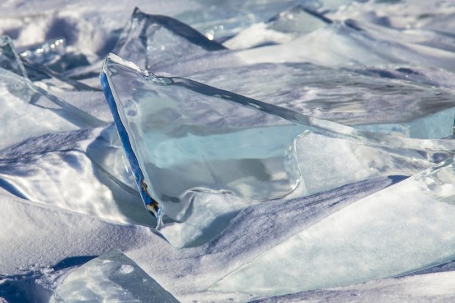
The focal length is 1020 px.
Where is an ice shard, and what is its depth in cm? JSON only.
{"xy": [198, 141], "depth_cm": 222.0}
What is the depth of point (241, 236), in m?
2.12
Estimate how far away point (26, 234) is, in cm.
216.7
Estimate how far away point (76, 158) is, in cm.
234.4
